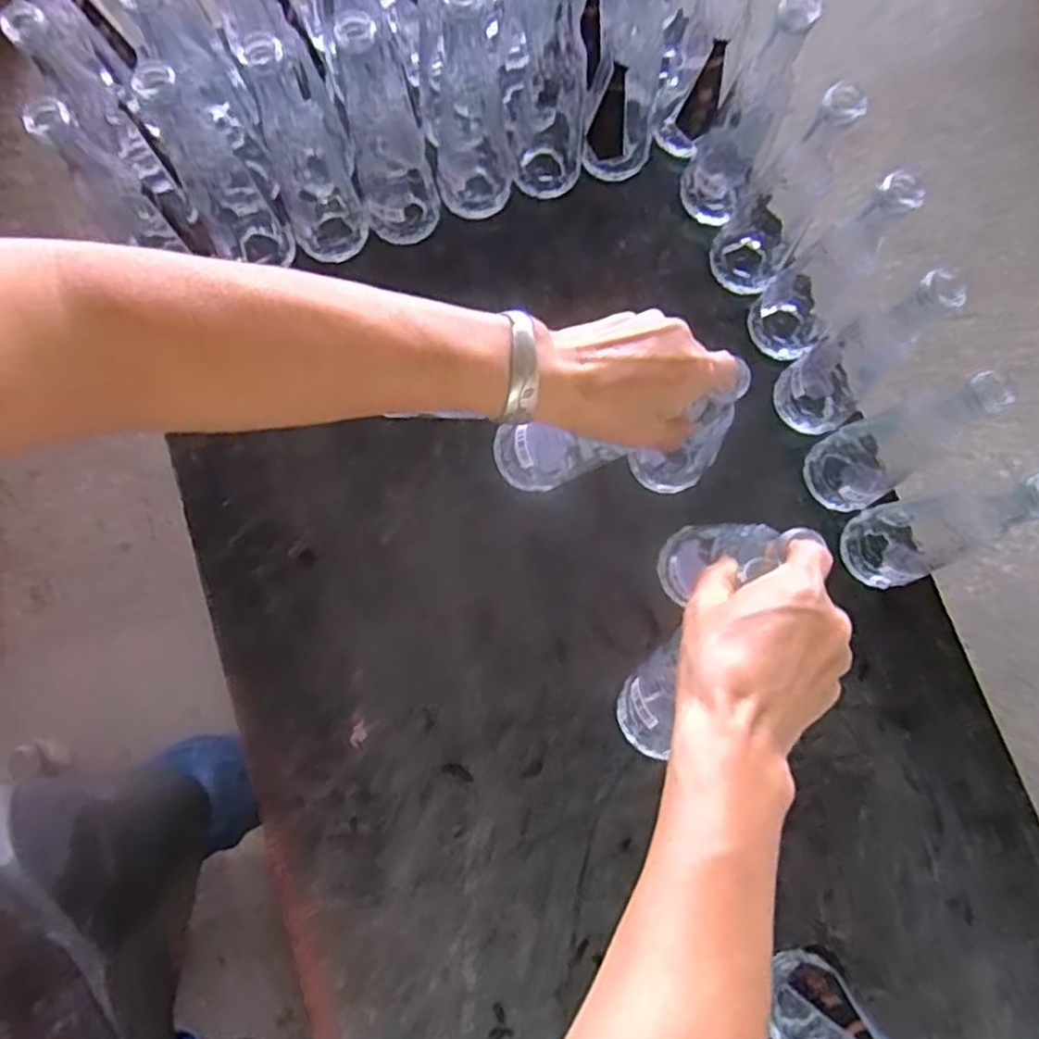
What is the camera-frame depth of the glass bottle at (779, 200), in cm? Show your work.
Edge pixels: (851, 84), (728, 292)
Real size across the view ≈ 19.6 cm
Size in pixels = √((851 − 728)² + (292 − 84)²) = 242 px
Focal length ≈ 720 px
Distance from the camera = focal length × real size ÷ size in pixels = 720 × 19.6 ÷ 242 = 58.3 cm
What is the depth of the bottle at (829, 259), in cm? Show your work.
Edge pixels: (906, 171), (760, 352)
Real size across the view ≈ 18.5 cm
Size in pixels = √((906 − 760)² + (352 − 171)²) = 233 px
Distance from the camera = focal length × real size ÷ size in pixels = 720 × 18.5 ÷ 233 = 57.2 cm
